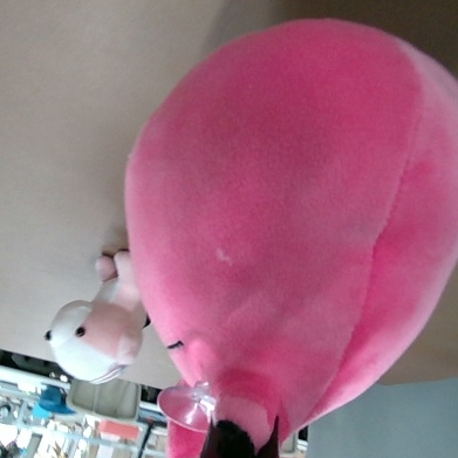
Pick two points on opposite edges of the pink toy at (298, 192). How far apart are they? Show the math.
Physical size ≈ 12.3 cm
Opposite edges: (218, 51), (395, 360)
Size in the image = √((395 - 218)² + (360 - 51)²) = 356 px
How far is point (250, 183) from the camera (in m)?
0.131
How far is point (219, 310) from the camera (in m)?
0.138
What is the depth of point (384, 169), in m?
0.129
